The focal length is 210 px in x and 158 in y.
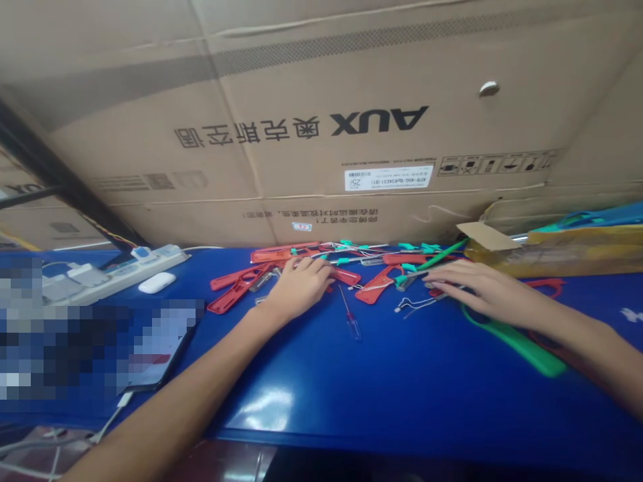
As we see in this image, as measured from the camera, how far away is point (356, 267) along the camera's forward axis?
44.2 centimetres

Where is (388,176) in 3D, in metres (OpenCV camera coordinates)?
(0.115, -0.148, 0.370)

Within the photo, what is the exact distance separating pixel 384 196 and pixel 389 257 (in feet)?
0.527

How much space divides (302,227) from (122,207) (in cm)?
41.2

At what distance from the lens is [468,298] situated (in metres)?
0.276

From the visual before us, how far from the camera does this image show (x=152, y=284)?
424 mm

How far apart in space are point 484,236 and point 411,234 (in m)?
0.136

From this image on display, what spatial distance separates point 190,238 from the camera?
55.7 cm

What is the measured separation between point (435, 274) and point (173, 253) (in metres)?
0.540

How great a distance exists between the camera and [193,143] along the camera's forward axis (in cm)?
35.5

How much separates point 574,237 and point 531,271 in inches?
3.77

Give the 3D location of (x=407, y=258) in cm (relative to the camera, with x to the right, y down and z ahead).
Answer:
(17.5, 4.7, 44.0)

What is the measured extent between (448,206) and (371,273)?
225 mm

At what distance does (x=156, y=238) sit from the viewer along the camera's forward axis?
1.858 ft

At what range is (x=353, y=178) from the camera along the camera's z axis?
1.247 ft

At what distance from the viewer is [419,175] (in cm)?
36.5

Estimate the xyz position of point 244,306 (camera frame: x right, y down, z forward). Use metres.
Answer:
(-0.138, 0.154, 0.384)

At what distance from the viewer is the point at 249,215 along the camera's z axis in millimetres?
470
